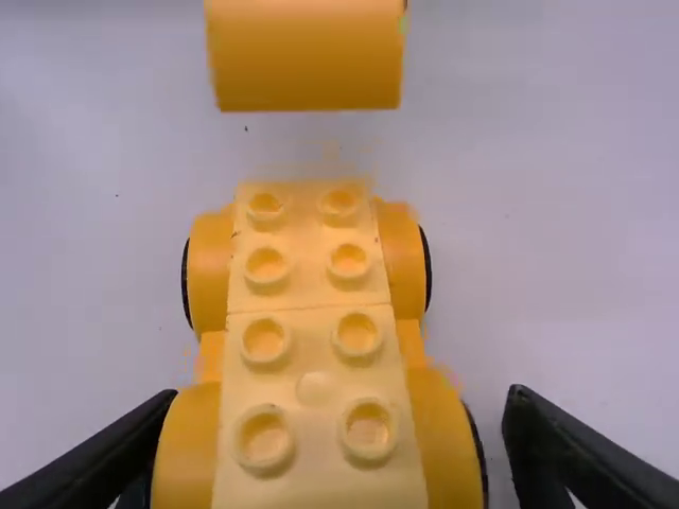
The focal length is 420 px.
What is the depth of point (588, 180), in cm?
16.2
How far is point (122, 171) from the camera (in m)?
0.159
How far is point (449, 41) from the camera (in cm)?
22.6
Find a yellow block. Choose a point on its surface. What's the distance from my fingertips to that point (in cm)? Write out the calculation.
Where the fingertips would meet: pixel (343, 411), depth ≈ 9.5 cm
Yellow block: pixel (289, 55), depth ≈ 7.1 cm
Ahead = object depth - fingertip depth = 7.1 - 9.5 = -2.4 cm
Right of the fingertips ≈ -1.0 cm
Down from the fingertips ≈ -7.0 cm
Total distance = √(ahead² + right² + down²) = √((-2.4)² + (-1.0)² + (-7.0)²) = 7.5 cm
